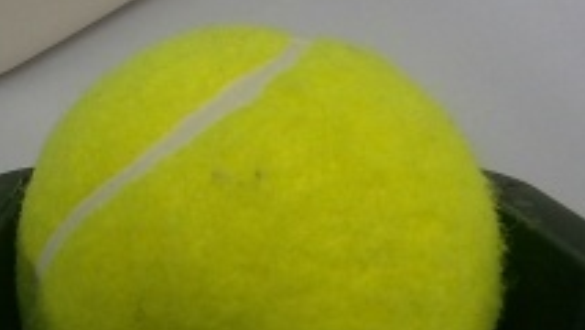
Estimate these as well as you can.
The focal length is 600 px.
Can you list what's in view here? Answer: I can see a yellow tennis ball with a white seam, dark shapes on either side of it, a pale grey surface, and a beige object in the top left corner.
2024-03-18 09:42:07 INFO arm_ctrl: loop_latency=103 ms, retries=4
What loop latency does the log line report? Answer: The log line reports a loop latency of 103 ms.
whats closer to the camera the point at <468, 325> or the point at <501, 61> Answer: point at <468, 325>
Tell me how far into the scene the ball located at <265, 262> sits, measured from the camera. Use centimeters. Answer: 6.5
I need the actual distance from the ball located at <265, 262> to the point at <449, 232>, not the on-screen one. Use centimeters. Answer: 2.4
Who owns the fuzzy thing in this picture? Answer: The photo can't show who owns it.
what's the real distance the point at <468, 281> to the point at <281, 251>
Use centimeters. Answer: 2.5
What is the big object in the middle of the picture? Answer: A tennis ball
